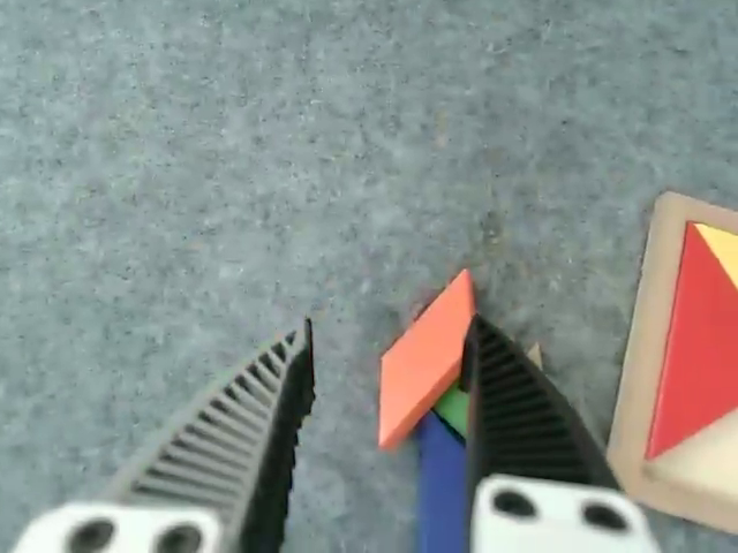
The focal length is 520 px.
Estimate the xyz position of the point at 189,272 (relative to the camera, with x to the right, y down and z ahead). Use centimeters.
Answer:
(-7.0, -0.3, 20.5)

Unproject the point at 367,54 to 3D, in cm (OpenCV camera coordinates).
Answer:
(0.0, -10.0, 23.2)

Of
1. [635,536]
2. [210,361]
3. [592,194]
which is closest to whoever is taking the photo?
[635,536]

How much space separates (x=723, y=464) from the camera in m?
0.19

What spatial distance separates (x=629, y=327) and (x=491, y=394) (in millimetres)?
132

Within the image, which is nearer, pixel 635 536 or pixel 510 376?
pixel 635 536

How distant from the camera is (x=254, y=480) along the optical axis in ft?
0.27

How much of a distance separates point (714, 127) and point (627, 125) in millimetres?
39

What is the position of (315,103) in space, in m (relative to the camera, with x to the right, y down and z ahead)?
(-0.022, -0.076, 0.226)

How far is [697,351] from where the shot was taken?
19.6cm

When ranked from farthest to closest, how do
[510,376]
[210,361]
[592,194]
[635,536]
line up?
[592,194] > [210,361] > [510,376] > [635,536]

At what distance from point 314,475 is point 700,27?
0.26 meters

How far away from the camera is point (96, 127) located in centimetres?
22.0

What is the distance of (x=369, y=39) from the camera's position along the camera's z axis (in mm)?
234

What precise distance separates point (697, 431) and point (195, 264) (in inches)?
7.79

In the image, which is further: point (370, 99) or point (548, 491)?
point (370, 99)

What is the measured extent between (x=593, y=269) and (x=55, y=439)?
0.22 metres

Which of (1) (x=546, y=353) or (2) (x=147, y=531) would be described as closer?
(2) (x=147, y=531)

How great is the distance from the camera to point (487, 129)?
0.738 ft

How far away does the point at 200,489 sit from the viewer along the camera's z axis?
0.08m

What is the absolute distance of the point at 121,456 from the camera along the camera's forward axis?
0.19 m

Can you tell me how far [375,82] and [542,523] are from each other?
0.654 feet

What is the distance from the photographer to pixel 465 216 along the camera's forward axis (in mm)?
215
